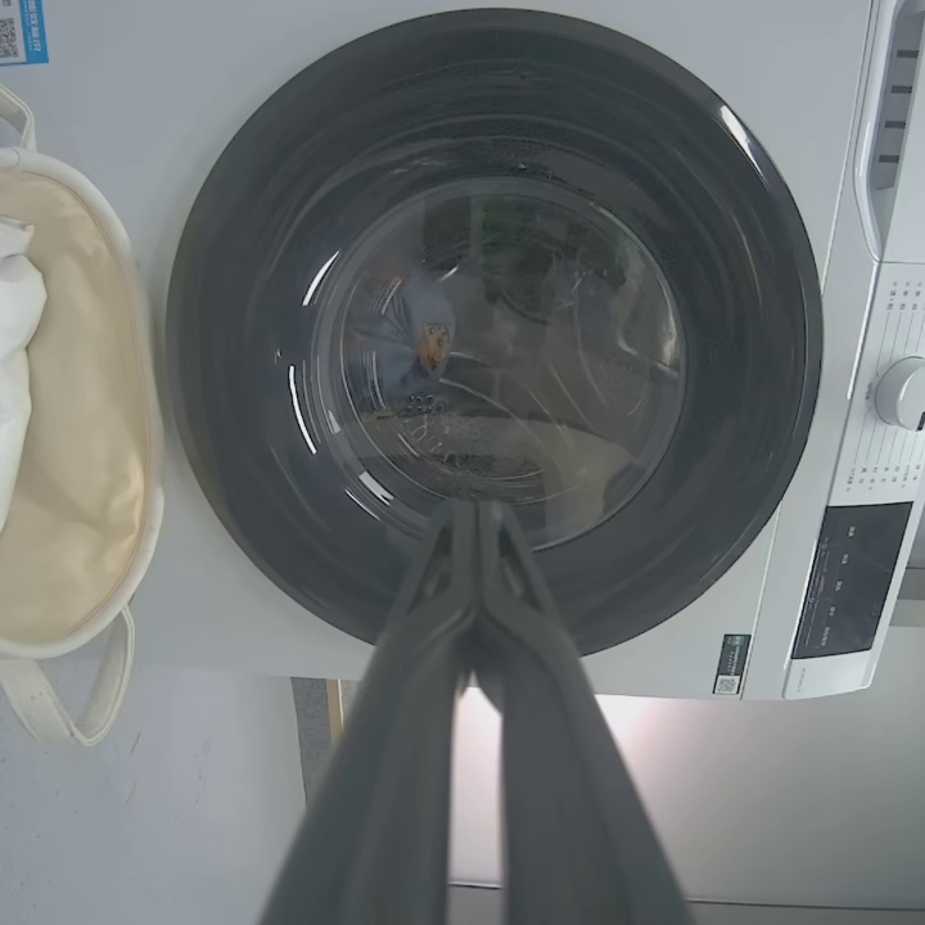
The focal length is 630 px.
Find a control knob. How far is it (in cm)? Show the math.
Location: (911, 392)
Edges: (898, 426), (919, 356)
Size in the image = sqrt((919 - 898)**2 + (426 - 356)**2) = 73 px
Real size ~ 5.3 cm
Distance = focal length * real size / size in the image = 630 * 5.3 / 73 = 45.7 cm
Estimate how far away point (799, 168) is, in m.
0.41
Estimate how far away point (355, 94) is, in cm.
40.5
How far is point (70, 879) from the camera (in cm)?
75.9
